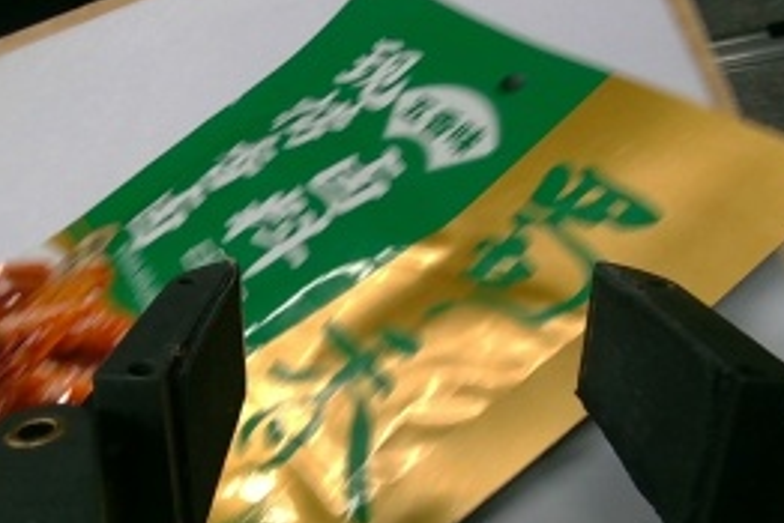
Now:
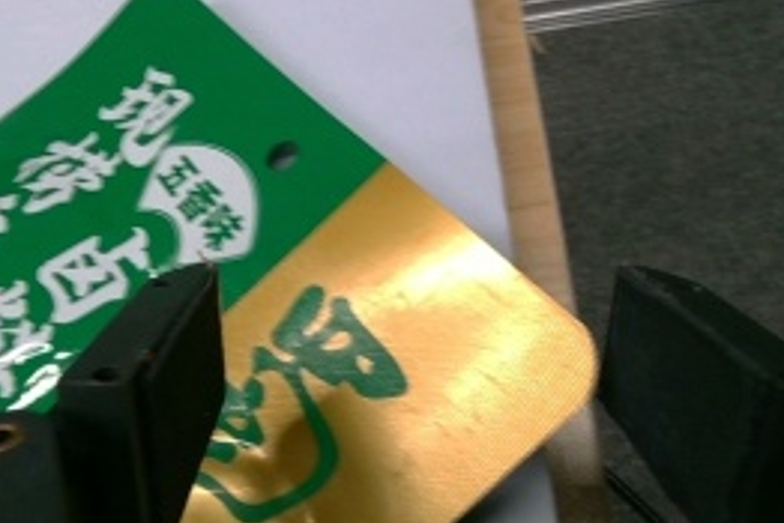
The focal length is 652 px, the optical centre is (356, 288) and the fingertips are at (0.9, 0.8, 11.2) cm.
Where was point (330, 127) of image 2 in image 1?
[552, 59]
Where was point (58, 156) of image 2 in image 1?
[306, 109]
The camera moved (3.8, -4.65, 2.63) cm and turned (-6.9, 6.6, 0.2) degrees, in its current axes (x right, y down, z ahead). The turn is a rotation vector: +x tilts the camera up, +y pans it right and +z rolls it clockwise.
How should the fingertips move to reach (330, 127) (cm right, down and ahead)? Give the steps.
Same point in image 1: (552, 59)
Lens distortion: small
Without the rotation = (552, 59) rotated by (6.9, -6.6, -0.2) degrees = (479, -26)
Disparity in y = -26 - 127 = -153 px
Pixels from centre = -26 - 288 = -314 px
Depth = (focal length * move down - pixels from centre * move ahead) / disparity = (652 * (-4.65) - (-314) * 2.63) / (-153) = (-3031.8 - (-825.82)) / (-153) = -2205.98 / (-153) = 14.4 cm
Right of the camera = (x - centre x) * depth / focal length = (330 - 356) * 14.4 / 652 = -0.6 cm
Down from the camera = (y - centre y) * depth / focal length = (127 - 288) * 14.4 / 652 = -3.6 cm
Offset = (right, down, depth) - fingertips = (-0.6, -3.6, 14.4) - (0.9, 0.8, 11.2) = (-1.5, -4.4, 3.2) cm
Between the fingers? no
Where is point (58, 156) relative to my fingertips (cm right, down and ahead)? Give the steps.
Same point in image 1: (306, 109)
Lens distortion: small
Without the rotation = (306, 109) rotated by (6.9, -6.6, -0.2) degrees = (225, 18)
Disparity in x = 225 - 58 = 167 px
Pixels from centre = 225 - 356 = -131 px
Depth = (focal length * move right - pixels from centre * move ahead) / disparity = (652 * 3.8 - (-131) * 2.63) / 167 = (2477.6 - (-344.53)) / 167 = 2822.13 / 167 = 16.9 cm
Right of the camera = (x - centre x) * depth / focal length = (58 - 356) * 16.9 / 652 = -7.7 cm
Down from the camera = (y - centre y) * depth / focal length = (156 - 288) * 16.9 / 652 = -3.4 cm
Offset = (right, down, depth) - fingertips = (-7.7, -3.4, 16.9) - (0.9, 0.8, 11.2) = (-8.6, -4.2, 5.7) cm
Between the fingers? no
